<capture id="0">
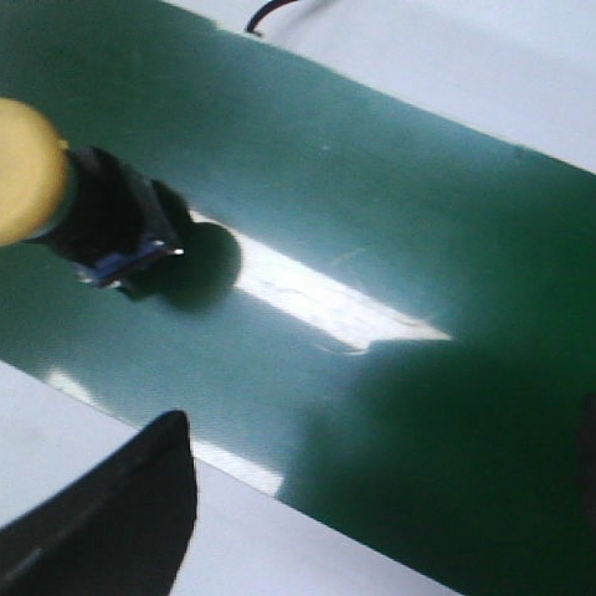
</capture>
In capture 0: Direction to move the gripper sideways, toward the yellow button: left.
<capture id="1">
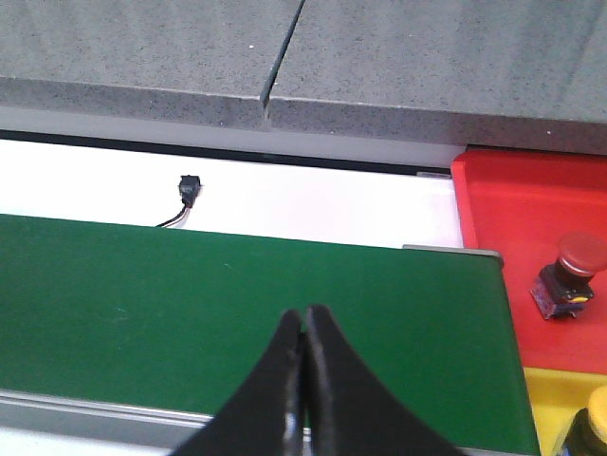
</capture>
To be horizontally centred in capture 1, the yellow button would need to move left.
